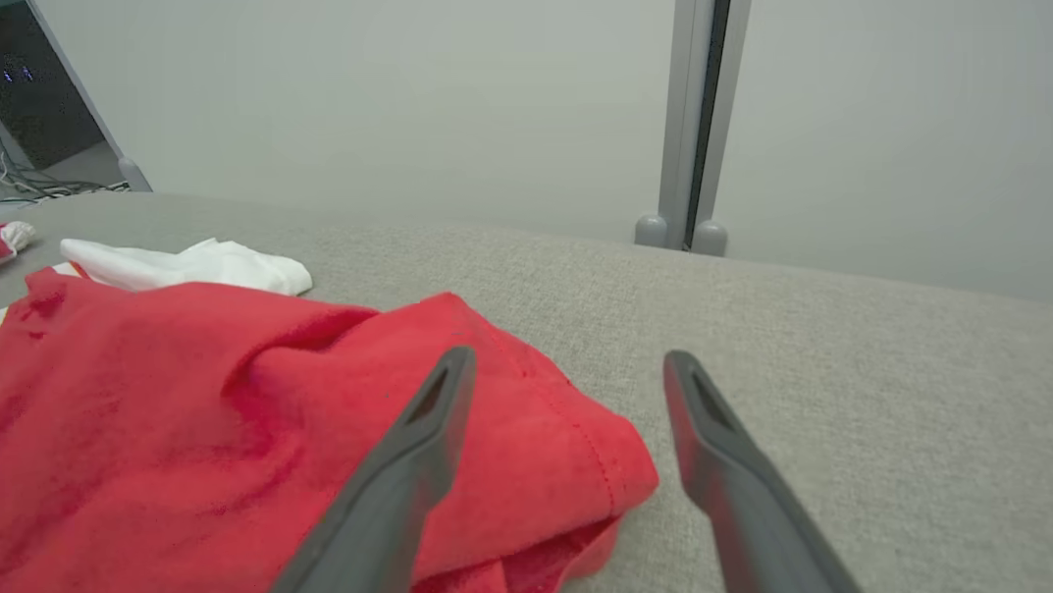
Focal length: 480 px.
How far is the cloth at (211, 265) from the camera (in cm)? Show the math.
Actual size ≈ 12.1 cm
Edges: (73, 262), (305, 268)
Size in pixels = √((305 − 73)² + (268 − 262)²) = 232 px
Depth = focal length × actual size / size in pixels = 480 × 12.1 / 232 = 25.0 cm
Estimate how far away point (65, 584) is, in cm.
12.5
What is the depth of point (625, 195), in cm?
57.0
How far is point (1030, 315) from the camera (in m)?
0.249
